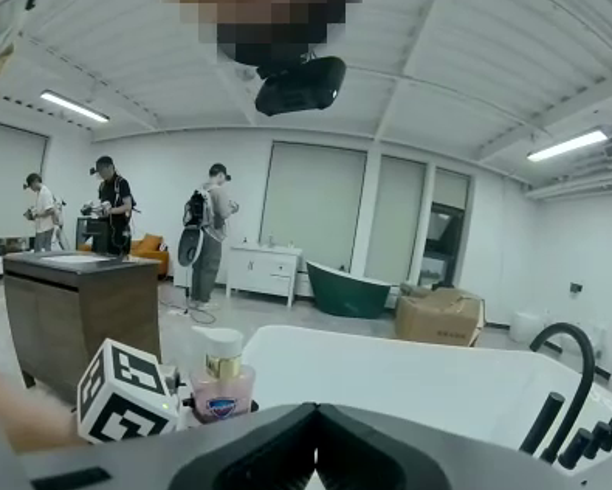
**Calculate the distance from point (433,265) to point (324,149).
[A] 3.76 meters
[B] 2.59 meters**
B

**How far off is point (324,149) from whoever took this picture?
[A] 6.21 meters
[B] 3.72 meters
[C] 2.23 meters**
B

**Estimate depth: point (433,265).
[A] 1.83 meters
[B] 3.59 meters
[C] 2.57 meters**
B

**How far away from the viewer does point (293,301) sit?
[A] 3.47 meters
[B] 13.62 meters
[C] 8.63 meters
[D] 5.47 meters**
A

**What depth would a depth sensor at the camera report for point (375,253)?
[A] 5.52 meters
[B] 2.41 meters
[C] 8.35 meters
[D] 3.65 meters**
D

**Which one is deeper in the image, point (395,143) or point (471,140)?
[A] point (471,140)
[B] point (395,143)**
B

